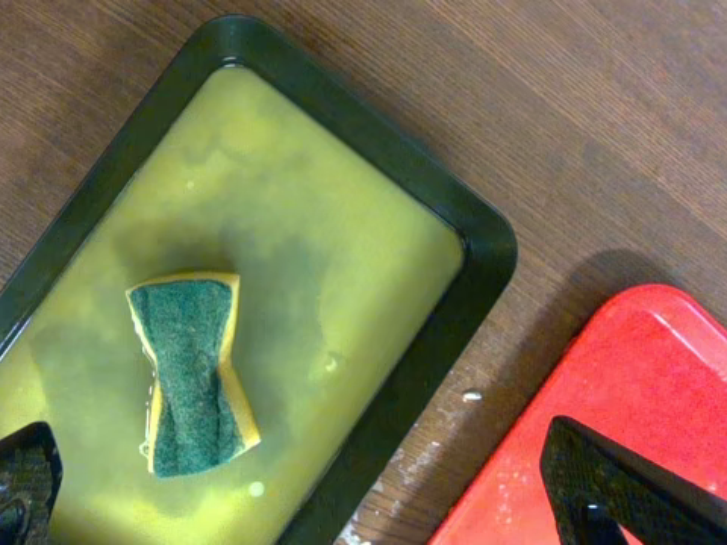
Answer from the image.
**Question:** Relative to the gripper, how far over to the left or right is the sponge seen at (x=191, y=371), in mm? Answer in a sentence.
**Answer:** Compared with the fingertips, the sponge seen at (x=191, y=371) sits off to the side by 52 mm to the left.

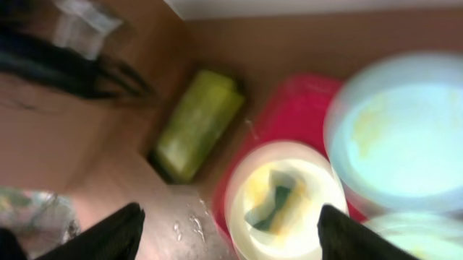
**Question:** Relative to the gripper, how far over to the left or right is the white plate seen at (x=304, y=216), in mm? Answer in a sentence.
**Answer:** Compared with the fingertips, the white plate seen at (x=304, y=216) sits off to the side by 107 mm to the right.

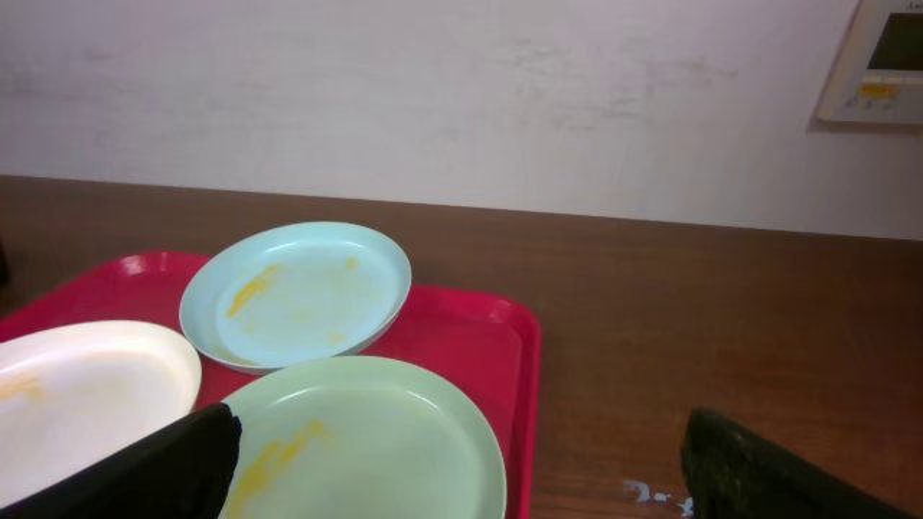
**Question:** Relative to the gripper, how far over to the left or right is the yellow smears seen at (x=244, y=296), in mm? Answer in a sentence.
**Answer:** Compared with the fingertips, the yellow smears seen at (x=244, y=296) sits off to the side by 188 mm to the left.

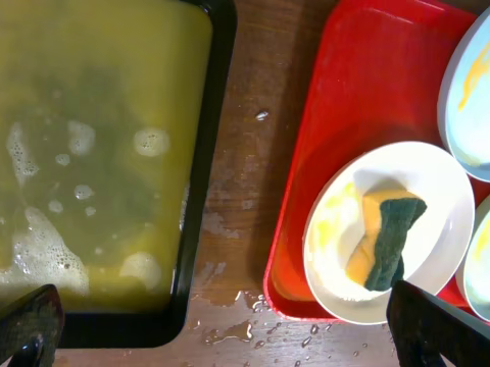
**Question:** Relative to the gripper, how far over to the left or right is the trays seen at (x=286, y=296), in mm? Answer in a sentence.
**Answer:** Compared with the fingertips, the trays seen at (x=286, y=296) sits off to the side by 58 mm to the right.

